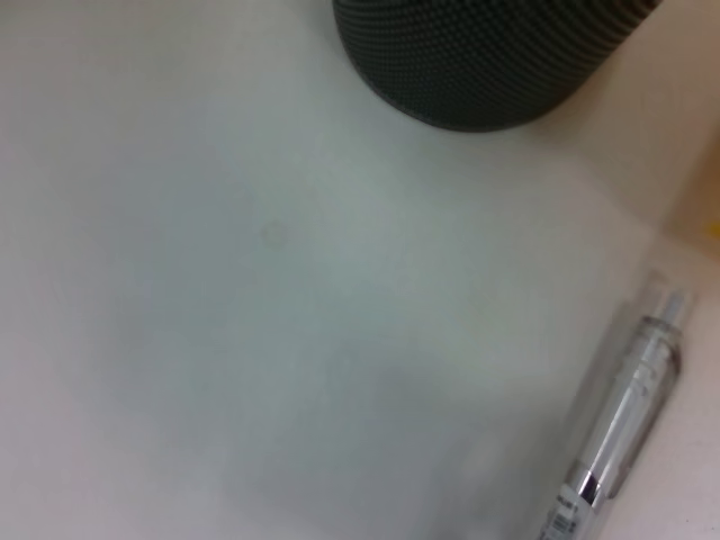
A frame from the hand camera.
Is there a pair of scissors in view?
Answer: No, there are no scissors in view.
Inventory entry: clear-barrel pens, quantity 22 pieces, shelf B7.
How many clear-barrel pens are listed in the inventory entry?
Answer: The entry lists 22 pieces.
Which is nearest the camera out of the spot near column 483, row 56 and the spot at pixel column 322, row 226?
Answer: spot near column 483, row 56
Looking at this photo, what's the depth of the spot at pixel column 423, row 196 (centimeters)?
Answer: 19.0
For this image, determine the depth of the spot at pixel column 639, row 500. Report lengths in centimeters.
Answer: 18.3
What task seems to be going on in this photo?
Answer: It may be handling the pen on the table, but no clear action is visible.
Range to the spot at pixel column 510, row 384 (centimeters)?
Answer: 18.7
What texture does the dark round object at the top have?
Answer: Fine ridges or mesh
